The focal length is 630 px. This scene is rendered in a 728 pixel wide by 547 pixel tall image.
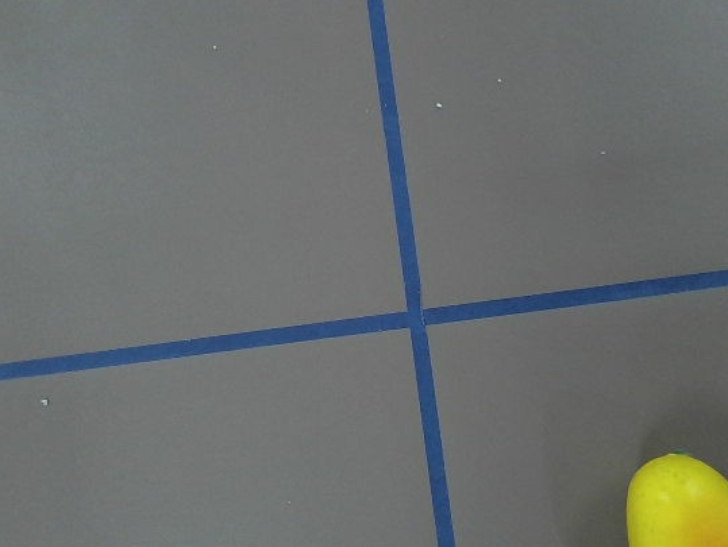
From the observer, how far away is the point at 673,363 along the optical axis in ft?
1.162

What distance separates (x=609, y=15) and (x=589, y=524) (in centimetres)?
30.0

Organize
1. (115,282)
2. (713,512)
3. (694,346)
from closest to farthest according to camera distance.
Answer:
(713,512)
(694,346)
(115,282)

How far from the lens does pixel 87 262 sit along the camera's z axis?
388 millimetres

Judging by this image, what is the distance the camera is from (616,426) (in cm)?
35.4

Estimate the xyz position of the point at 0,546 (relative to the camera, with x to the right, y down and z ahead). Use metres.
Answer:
(-0.216, 0.162, 0.377)

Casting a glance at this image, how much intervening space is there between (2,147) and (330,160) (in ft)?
0.673

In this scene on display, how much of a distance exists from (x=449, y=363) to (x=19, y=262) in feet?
0.878

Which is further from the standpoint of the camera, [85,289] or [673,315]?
[85,289]

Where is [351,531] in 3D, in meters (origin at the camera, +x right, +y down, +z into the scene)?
(-0.007, 0.149, 0.360)

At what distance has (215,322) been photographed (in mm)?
378

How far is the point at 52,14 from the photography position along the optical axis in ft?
1.329

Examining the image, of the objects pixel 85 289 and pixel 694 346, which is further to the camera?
pixel 85 289

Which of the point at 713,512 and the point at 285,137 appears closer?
the point at 713,512

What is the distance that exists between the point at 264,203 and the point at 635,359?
0.777 feet

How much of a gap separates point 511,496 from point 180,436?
7.72 inches

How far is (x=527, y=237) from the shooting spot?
36.7cm

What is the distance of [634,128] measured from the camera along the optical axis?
14.49 inches

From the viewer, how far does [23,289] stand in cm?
39.0

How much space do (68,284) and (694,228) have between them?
0.374 metres

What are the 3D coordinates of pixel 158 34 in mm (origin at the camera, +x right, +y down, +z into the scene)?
(-127, -148, 398)

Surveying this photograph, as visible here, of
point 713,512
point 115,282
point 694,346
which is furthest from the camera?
point 115,282

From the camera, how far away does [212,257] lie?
382 mm
